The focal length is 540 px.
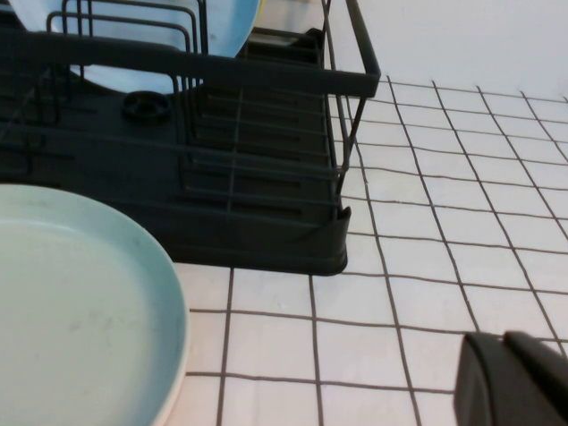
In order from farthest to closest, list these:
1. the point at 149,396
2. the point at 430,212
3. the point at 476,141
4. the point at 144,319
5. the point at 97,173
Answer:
1. the point at 476,141
2. the point at 430,212
3. the point at 97,173
4. the point at 144,319
5. the point at 149,396

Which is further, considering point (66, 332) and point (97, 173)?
point (97, 173)

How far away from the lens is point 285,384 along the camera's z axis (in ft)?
0.932

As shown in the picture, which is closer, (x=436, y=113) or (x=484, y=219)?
(x=484, y=219)

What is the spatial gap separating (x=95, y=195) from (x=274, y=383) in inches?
6.53

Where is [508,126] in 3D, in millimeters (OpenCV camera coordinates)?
(226, -87, 552)

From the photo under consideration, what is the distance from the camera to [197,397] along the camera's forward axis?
0.887 ft

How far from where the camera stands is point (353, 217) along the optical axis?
405 millimetres

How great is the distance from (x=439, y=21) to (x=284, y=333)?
0.404 m

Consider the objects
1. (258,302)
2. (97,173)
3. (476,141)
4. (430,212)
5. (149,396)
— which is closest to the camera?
(149,396)

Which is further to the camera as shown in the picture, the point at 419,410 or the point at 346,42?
the point at 346,42

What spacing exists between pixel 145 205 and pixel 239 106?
171 millimetres

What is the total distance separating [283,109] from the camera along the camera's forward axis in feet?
1.582

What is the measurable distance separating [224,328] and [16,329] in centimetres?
10.6

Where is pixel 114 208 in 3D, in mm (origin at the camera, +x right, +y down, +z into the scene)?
(-104, -3, 331)

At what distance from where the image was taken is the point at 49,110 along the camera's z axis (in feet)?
1.375

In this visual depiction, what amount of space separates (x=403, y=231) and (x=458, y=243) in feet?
0.132

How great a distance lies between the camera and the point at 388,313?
0.336 m

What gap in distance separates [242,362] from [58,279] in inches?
4.32

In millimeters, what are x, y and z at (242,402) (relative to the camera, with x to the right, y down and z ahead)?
(-21, 96, 272)

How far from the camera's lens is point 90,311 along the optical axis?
0.283 metres

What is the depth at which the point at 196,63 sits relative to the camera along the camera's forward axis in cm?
25.8

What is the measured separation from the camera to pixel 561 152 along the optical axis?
527mm
